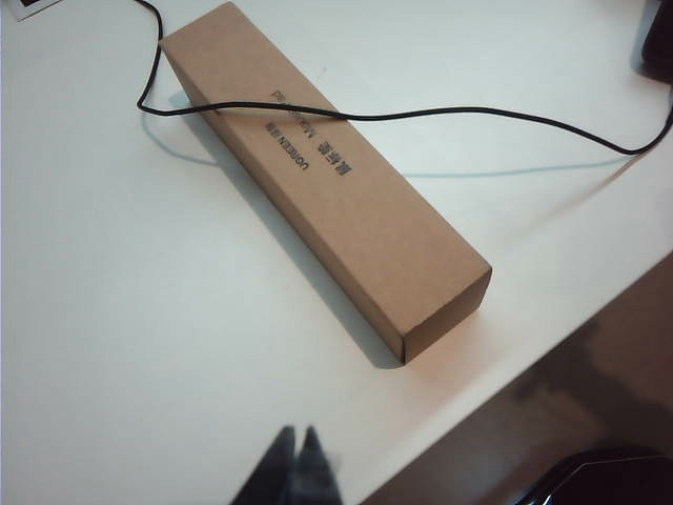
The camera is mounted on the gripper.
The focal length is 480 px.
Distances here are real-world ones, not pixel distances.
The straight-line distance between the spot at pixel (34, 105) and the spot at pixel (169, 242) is 0.208 m.
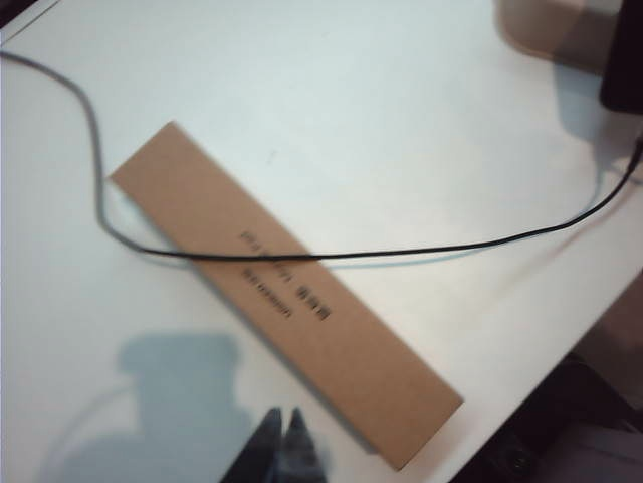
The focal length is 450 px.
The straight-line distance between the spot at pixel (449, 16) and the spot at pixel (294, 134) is 0.188 m.
